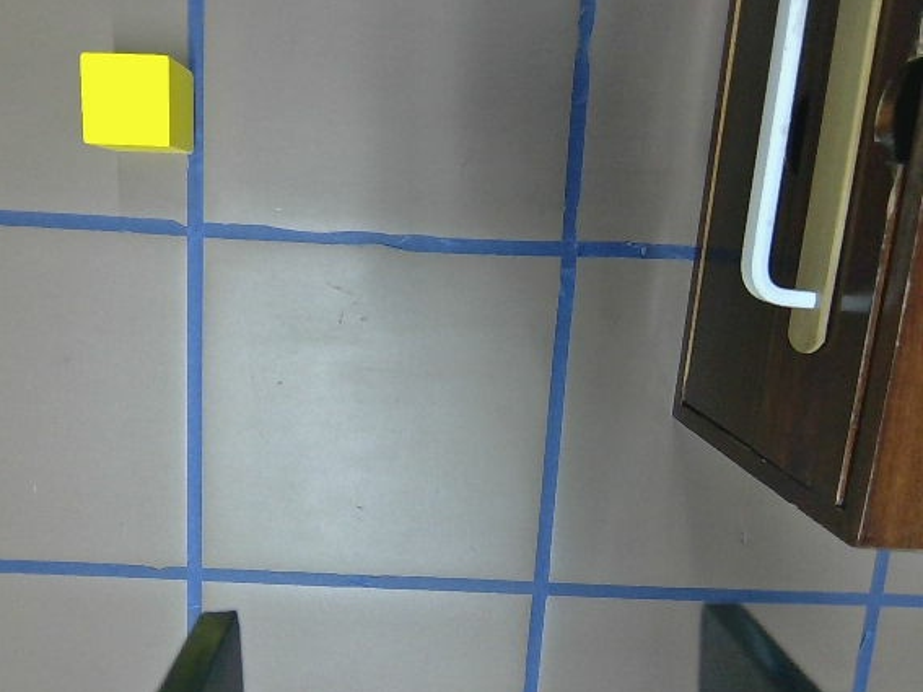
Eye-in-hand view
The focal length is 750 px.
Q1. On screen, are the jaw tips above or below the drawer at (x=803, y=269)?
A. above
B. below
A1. B.

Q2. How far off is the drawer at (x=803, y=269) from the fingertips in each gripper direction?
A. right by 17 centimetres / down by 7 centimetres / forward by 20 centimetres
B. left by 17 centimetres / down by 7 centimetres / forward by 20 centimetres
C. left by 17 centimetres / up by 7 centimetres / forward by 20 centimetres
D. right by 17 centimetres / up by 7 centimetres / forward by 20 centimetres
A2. D.

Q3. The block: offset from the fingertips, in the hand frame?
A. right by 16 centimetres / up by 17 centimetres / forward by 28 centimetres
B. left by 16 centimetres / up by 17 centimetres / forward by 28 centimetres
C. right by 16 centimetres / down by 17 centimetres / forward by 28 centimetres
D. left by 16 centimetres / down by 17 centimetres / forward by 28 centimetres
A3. B.

